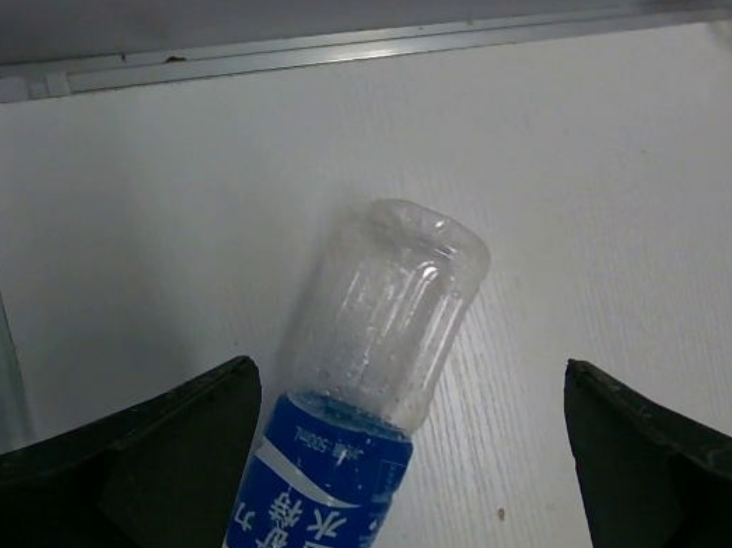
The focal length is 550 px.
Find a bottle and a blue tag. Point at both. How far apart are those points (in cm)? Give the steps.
Bottle: at (400, 276), depth ≈ 28.4 cm
Blue tag: at (322, 478), depth ≈ 21.1 cm
Offset in the image plane ≈ 8.6 cm
Depth offset = 28.4 - 21.1 = 7.3 cm
Distance = sqrt(offset in the image plane^2 + depth offset^2) = sqrt(8.6^2 + 7.3^2) = 11.3 cm
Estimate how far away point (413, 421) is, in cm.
28.5
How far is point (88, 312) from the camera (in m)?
0.250
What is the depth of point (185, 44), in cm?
28.0
